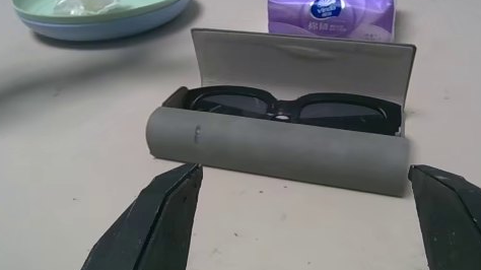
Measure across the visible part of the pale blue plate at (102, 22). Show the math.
Real size: about 14.2 cm
Edge pixels: (34, 31), (179, 12)
Size in the image = sqrt((179 - 34)^2 + (31 - 12)^2) = 146 px
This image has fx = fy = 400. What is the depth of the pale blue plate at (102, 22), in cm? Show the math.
Distance = focal length * real size / size in the image = 400 * 14.2 / 146 = 38.9 cm
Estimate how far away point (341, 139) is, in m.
0.208
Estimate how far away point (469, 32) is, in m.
0.388
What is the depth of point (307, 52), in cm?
26.2
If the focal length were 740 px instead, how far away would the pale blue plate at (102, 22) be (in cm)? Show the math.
Distance = focal length * real size / size in the image = 740 * 14.2 / 146 = 72.0 cm
